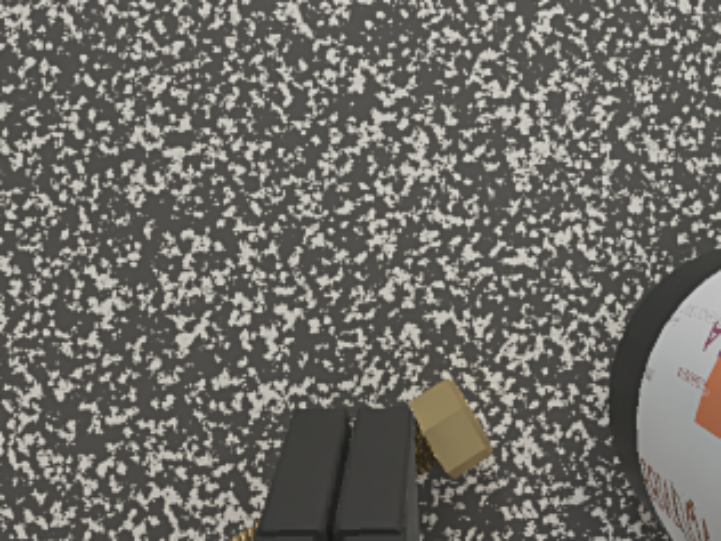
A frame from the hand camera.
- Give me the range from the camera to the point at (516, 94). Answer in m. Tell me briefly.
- The depth is 0.128 m.
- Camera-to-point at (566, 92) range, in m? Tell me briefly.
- Looks like 0.128 m.
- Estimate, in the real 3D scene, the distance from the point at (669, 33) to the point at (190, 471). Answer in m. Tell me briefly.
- My estimate is 0.111 m.
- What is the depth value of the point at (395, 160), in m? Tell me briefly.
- Approximately 0.130 m.
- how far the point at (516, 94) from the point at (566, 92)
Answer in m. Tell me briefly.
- Approximately 0.009 m.
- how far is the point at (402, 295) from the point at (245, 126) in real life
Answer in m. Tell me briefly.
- approx 0.039 m
